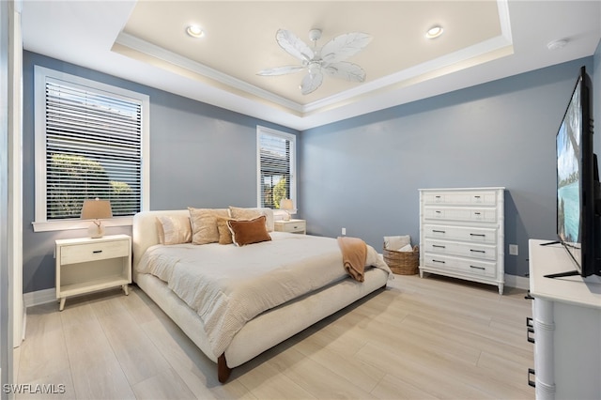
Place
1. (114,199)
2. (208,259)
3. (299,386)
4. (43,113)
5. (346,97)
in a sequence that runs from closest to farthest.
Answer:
(299,386), (208,259), (43,113), (114,199), (346,97)

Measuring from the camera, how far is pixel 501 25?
7.86 feet

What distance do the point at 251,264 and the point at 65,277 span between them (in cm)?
229

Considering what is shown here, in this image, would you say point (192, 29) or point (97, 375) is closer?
point (97, 375)

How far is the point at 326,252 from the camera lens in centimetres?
243

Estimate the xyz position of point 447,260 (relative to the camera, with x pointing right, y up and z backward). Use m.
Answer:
(1.90, -0.78, -3.21)

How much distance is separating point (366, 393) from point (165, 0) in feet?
11.0

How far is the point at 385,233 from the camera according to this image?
4.23 meters

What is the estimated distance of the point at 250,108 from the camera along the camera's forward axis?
4.16 m

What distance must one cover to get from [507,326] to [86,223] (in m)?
4.34

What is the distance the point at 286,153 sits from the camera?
542 cm

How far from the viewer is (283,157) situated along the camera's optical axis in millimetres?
5328

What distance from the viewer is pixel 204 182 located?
12.9 ft

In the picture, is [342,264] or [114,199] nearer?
[342,264]

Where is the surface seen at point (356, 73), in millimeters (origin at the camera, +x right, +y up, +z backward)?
(594, 1343, -2641)

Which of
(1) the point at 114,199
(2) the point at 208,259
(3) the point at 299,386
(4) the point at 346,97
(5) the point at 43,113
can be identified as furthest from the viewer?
(4) the point at 346,97

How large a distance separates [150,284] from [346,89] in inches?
148

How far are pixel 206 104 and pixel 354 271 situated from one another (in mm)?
3372

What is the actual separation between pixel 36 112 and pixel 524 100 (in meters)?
5.48

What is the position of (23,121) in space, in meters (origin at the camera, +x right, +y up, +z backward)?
(-2.80, 0.79, -2.51)

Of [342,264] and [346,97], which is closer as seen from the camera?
[342,264]

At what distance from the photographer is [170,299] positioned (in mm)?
2109

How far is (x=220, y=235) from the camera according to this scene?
3107 mm
